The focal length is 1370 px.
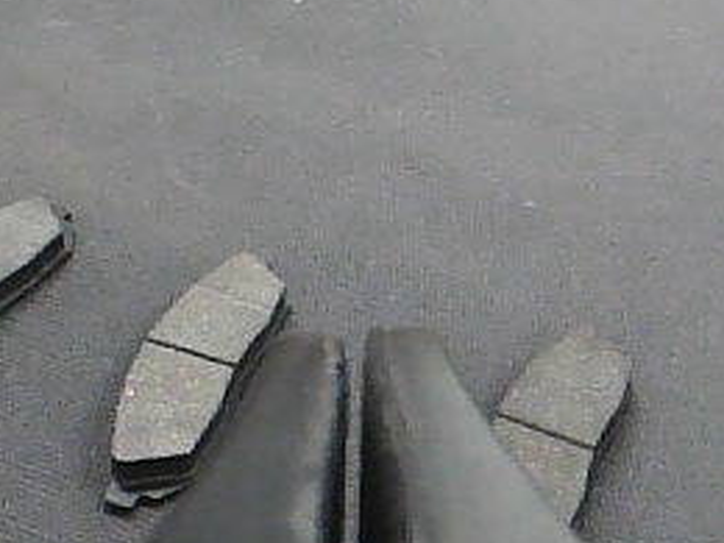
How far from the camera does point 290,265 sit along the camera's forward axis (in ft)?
1.69

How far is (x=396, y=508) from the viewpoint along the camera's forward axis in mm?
97

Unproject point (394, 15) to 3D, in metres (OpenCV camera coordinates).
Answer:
(0.015, -0.124, 0.659)

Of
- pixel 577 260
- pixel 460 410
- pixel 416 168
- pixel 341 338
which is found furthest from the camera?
pixel 416 168

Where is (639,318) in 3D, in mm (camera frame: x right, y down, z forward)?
(100, 17, 505)

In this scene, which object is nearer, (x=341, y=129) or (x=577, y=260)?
(x=577, y=260)

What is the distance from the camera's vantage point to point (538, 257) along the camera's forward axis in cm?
52.8

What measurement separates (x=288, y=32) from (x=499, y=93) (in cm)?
10.6

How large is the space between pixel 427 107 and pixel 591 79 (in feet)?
0.27

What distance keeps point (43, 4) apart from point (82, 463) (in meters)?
0.28

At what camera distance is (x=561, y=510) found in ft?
1.38

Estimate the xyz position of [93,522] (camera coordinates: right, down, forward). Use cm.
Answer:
(-8.0, 7.4, 42.4)

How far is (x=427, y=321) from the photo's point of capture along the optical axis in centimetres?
49.7

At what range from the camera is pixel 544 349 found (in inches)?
19.31

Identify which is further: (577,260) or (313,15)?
(313,15)

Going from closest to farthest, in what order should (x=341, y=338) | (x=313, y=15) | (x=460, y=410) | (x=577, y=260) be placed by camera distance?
(x=460, y=410)
(x=341, y=338)
(x=577, y=260)
(x=313, y=15)

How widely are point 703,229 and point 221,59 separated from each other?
22.5 centimetres

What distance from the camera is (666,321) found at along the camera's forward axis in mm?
506

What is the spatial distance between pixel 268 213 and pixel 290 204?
0.035 feet

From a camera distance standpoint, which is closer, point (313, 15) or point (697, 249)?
point (697, 249)

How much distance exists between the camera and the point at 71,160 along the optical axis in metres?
0.55

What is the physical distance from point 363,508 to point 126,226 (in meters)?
0.43

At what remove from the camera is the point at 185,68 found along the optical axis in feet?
2.00
